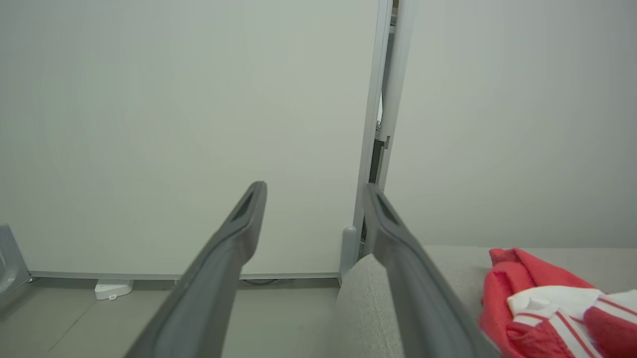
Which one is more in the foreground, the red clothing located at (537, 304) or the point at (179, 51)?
red clothing located at (537, 304)
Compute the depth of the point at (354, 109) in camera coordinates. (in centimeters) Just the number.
57.5
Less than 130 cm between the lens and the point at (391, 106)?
Yes
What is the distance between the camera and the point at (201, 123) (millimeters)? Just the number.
555
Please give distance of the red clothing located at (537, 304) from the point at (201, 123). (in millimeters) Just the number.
627
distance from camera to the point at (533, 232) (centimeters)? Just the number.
76.0
